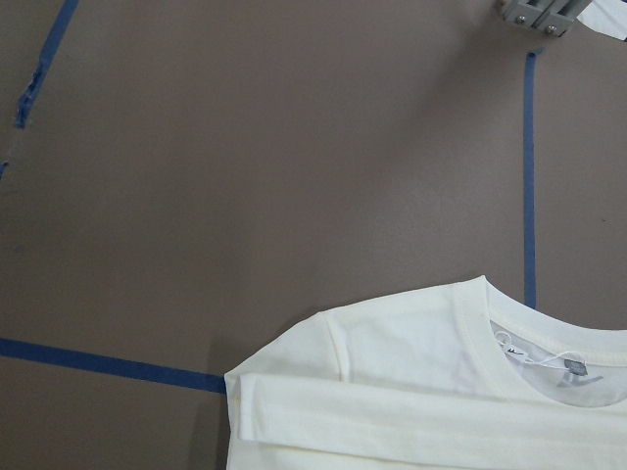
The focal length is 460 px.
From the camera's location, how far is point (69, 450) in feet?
0.859

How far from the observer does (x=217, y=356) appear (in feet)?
0.968

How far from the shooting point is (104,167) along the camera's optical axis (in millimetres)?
319

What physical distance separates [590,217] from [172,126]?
0.356 meters

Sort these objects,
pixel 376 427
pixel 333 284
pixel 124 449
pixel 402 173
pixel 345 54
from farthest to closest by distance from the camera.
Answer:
1. pixel 345 54
2. pixel 402 173
3. pixel 333 284
4. pixel 376 427
5. pixel 124 449

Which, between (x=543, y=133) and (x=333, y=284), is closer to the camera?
(x=333, y=284)

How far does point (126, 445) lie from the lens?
269 mm

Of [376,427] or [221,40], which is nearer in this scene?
[376,427]

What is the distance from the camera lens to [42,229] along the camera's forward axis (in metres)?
0.298

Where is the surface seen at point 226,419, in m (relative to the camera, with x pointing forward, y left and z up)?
(0.285, 0.054, -0.114)

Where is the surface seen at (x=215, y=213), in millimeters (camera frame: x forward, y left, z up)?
(325, 70, 17)

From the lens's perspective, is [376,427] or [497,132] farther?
[497,132]

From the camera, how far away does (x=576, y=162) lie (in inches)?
16.24

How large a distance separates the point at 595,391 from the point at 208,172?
1.090 feet

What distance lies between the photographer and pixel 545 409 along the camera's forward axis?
0.329 m

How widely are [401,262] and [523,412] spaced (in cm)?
13.6

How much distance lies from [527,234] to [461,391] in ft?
0.472

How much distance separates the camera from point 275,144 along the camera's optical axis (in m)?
0.353

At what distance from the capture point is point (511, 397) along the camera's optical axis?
12.84 inches

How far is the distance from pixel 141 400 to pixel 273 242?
0.435 ft

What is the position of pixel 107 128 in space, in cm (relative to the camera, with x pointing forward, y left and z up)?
(32.8, 14.9, 7.9)

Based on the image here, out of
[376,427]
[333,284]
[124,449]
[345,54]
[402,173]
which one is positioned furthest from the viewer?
[345,54]

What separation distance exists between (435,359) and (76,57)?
0.345 metres
